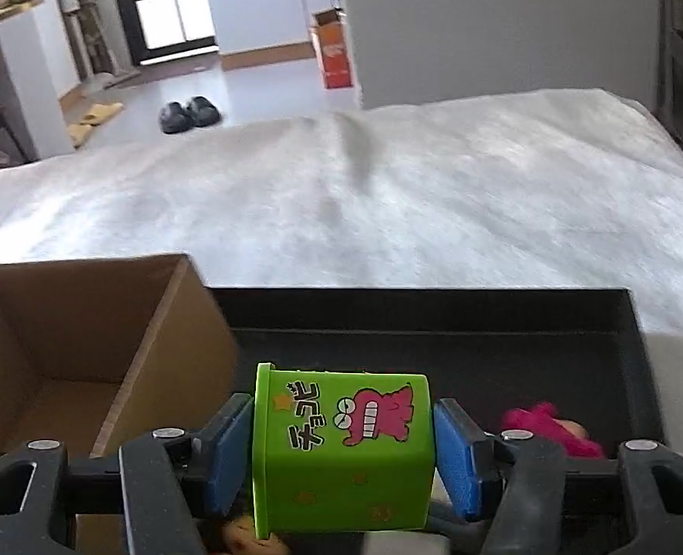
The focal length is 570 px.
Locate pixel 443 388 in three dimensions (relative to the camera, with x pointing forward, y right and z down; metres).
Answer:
(0.297, 0.054, 0.059)

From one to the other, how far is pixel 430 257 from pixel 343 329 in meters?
0.103

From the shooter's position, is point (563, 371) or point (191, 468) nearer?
point (191, 468)

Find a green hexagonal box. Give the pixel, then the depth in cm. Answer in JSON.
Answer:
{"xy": [341, 447], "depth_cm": 11.7}

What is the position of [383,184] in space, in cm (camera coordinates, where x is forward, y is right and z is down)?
(51.3, 3.8, -8.4)

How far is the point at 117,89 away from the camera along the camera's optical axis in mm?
2747

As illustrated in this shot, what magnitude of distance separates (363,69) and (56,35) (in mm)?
1980

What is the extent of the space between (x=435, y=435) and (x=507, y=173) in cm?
40.9

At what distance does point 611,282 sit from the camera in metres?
0.351

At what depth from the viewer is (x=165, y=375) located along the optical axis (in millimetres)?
229

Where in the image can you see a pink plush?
(546, 424)

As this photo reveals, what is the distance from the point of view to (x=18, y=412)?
1.017ft

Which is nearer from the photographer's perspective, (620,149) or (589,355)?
(589,355)

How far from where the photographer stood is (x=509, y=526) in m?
0.067

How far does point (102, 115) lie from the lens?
2317 millimetres

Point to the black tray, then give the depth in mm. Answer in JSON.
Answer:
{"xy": [634, 355], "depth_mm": 267}

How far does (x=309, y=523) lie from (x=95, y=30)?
10.923ft

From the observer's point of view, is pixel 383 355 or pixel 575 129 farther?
pixel 575 129

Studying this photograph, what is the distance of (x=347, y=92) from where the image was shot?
2053 mm

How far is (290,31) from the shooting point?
2513 mm
